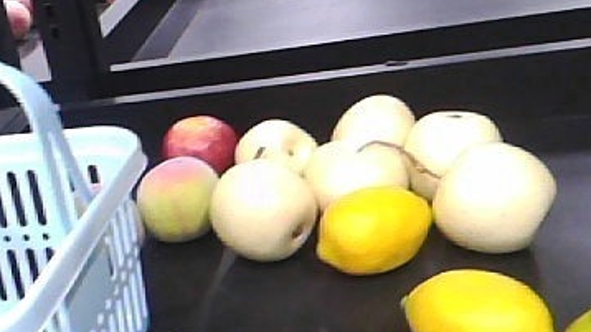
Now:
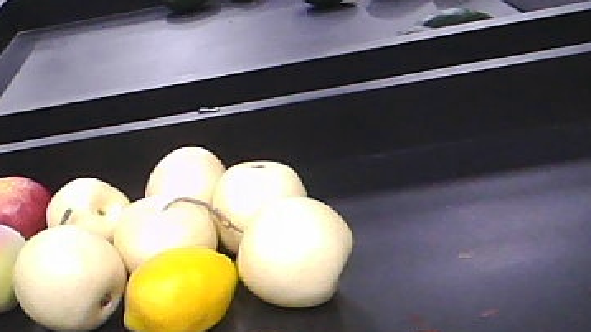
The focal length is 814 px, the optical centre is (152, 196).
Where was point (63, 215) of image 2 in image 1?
[256, 152]
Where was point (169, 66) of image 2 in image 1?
[346, 23]
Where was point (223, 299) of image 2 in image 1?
[418, 238]
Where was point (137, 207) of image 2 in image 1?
[327, 149]
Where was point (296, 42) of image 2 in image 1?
[480, 3]
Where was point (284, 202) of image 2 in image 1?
[487, 147]
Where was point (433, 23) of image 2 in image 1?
out of view
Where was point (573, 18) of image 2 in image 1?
out of view
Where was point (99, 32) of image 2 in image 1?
out of view
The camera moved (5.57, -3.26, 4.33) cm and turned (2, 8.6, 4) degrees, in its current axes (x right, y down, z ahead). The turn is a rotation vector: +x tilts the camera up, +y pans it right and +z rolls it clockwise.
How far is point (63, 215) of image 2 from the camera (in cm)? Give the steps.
Match in image 1: (256, 152)
Lens distortion: small
Corrected for the turn = (256, 152) rotated by (-2, -8.6, -4) degrees = (131, 178)
Parallax in x = 131 − 63 = 68 px
Pixels from centre = 131 − 152 = -21 px
Depth = (focal length × move right − pixels from centre × move ahead) ÷ parallax = (814 × 5.57 − (-21) × 4.33) ÷ 68 = (4533.98 − (-90.93)) ÷ 68 = 4624.91 ÷ 68 = 68.0 cm
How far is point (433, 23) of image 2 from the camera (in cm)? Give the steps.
Match in image 1: out of view, so can't triangulate
Depth ≈ 98.8 cm
